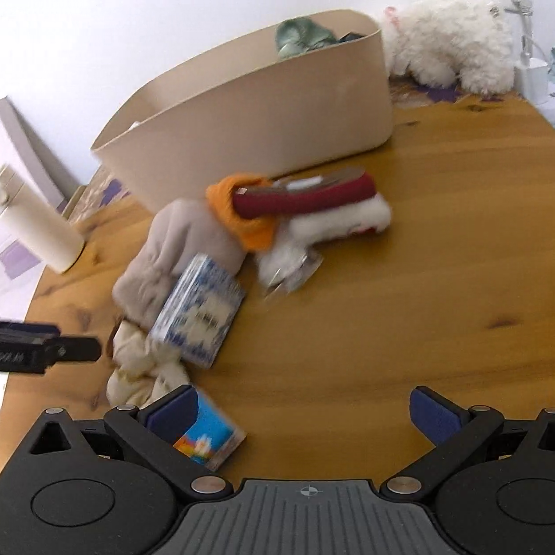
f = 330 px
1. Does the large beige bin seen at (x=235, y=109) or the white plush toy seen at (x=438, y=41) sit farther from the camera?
white plush toy
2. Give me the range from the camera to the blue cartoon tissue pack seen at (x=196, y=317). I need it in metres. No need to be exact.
0.20
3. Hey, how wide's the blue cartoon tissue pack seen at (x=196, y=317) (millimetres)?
47
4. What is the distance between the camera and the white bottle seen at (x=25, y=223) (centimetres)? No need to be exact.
29
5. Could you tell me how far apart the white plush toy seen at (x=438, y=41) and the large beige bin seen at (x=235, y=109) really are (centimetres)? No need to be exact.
28
